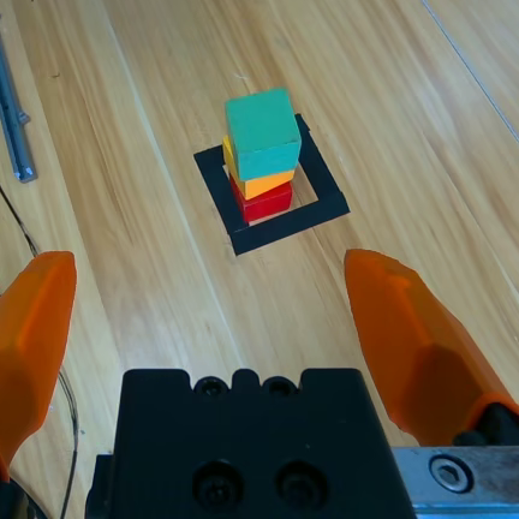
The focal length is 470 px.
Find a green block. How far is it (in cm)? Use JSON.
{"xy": [266, 137], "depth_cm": 29.2}
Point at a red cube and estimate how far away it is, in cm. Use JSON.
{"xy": [276, 201], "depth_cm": 37.6}
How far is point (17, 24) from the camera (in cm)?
49.2
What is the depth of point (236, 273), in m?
0.390
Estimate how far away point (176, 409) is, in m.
0.078
